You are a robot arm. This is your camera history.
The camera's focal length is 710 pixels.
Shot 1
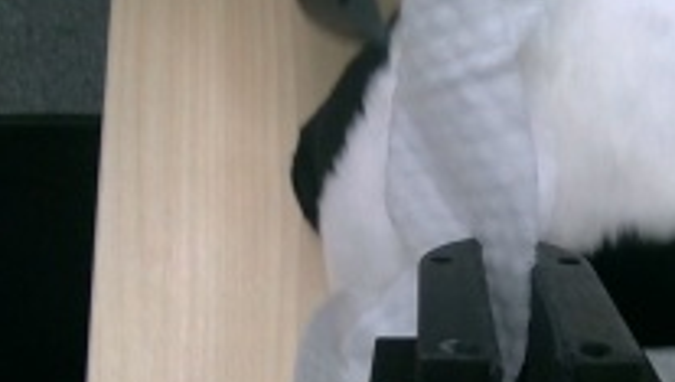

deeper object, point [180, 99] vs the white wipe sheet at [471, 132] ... point [180, 99]
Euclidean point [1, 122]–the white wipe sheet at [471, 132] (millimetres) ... 425
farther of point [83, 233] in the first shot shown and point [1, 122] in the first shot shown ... point [1, 122] in the first shot shown
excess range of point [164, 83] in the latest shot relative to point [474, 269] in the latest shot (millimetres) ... 145
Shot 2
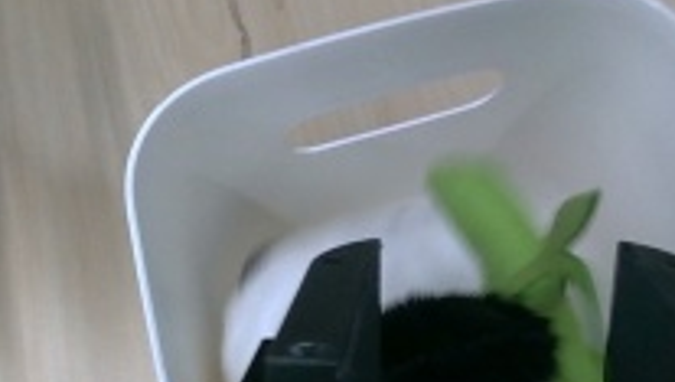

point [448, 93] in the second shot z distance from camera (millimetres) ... 382
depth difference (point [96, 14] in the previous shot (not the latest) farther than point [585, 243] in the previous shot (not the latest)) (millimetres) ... 994
